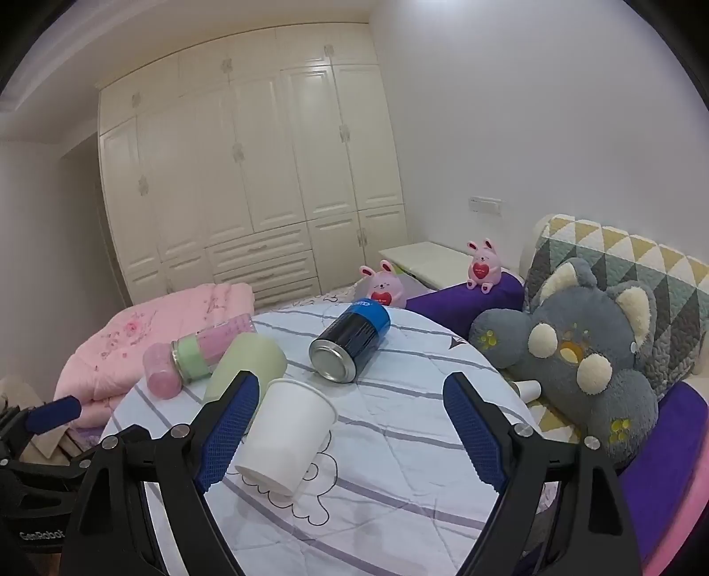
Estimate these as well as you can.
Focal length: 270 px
Tell me the distance between the spot at (x=121, y=259) and the spot at (x=296, y=102). I need it in m. Answer in a sentence.
It's about 1.78 m.
What distance is there between the spot at (x=459, y=222) and the spot at (x=376, y=165), in m? Tell me briefly.
About 0.85 m, straight-line.
Where along the depth axis is the spot at (x=295, y=192), counting from the camera, in m? Answer in a sentence.
The depth is 1.81 m.
Measure how far the spot at (x=177, y=293) and the spot at (x=187, y=142) are from each other. I need it in m. Tell me briefly.
Roughly 1.10 m in a straight line.
